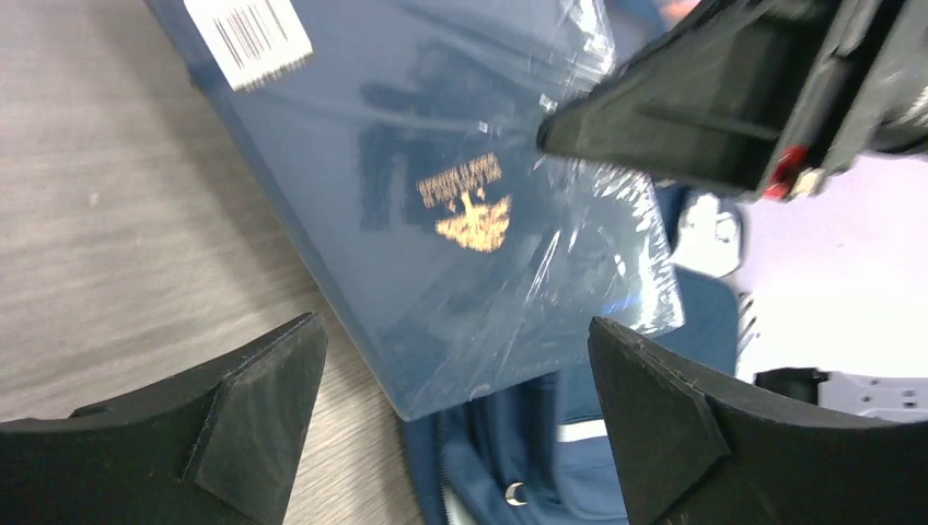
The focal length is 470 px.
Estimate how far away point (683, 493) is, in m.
0.08
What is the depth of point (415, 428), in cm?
27.8
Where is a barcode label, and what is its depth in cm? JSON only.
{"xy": [253, 32], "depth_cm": 16.8}
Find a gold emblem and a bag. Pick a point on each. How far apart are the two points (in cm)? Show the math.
Gold emblem: pixel (475, 229), depth: about 20.1 cm
Bag: pixel (510, 462), depth: about 25.9 cm
Gap in the image plane: about 12.5 cm
Depth gap = 25.9 - 20.1 = 5.8 cm
Distance = sqrt(gap in the image plane^2 + depth gap^2) = sqrt(12.5^2 + 5.8^2) = 13.8 cm
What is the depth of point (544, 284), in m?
0.21
